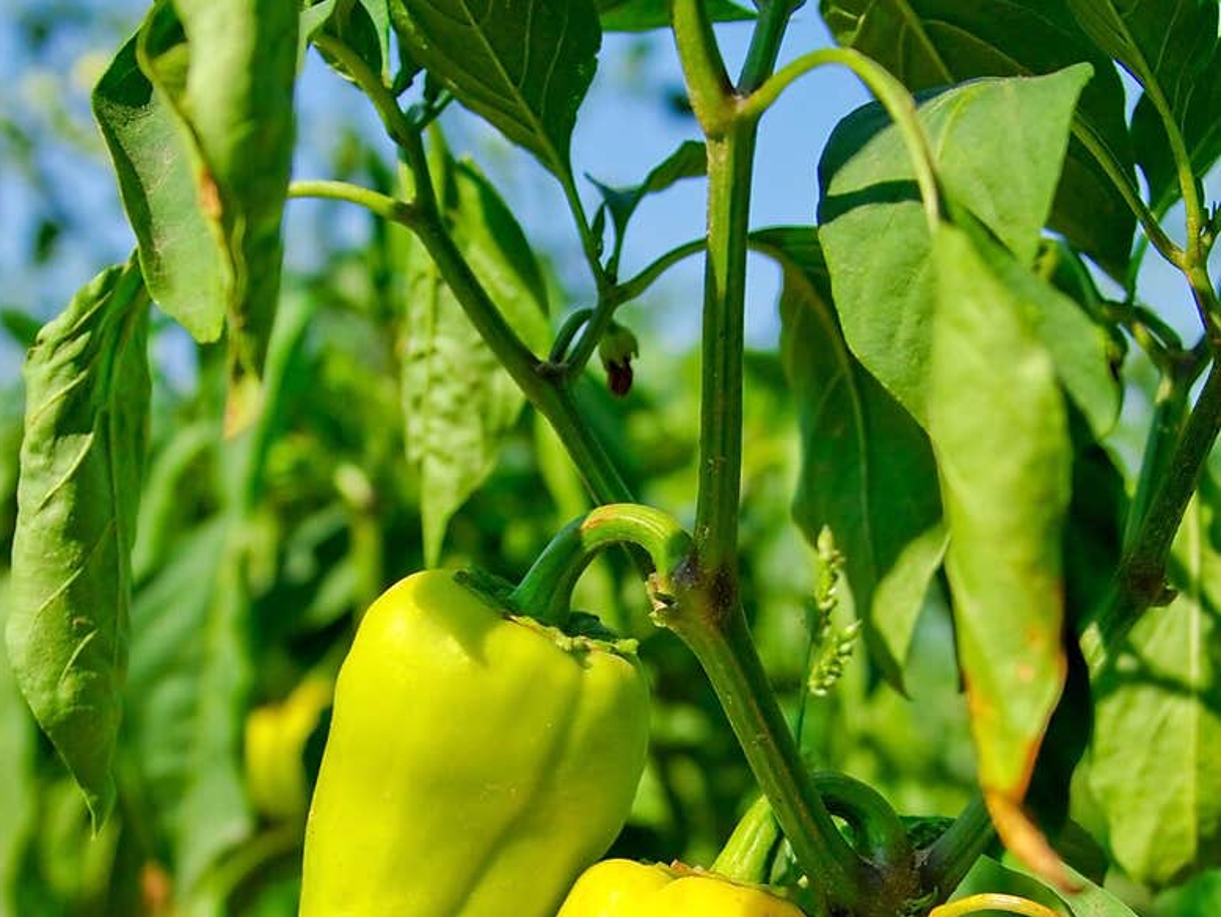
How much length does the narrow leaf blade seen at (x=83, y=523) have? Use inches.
4.2 in end to end.
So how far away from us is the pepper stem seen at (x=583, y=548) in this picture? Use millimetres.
About 599 mm.
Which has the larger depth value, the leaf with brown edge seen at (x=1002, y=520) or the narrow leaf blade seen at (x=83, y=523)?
The farther one is the narrow leaf blade.
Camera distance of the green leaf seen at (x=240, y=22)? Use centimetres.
Its depth is about 47.8 cm.
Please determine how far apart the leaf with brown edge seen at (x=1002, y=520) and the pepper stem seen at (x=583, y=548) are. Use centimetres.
Just about 14.8 cm.
